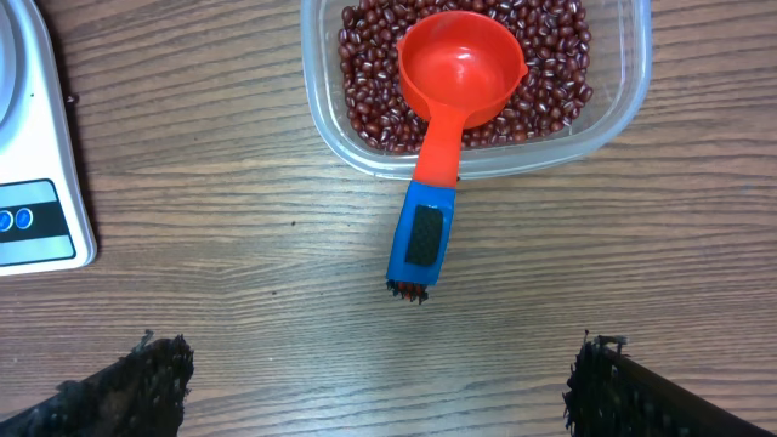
<question>Left or right of the gripper: the orange scoop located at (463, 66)?</question>
<answer>right</answer>
<question>Which way is the scale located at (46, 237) from the fingertips, left or right, and how far, in inches? Number only. Positive means right.</question>
<answer>-9.0</answer>
<question>What's the remaining forward stroke to the scale, in inches? Number only.</question>
<answer>6.3</answer>
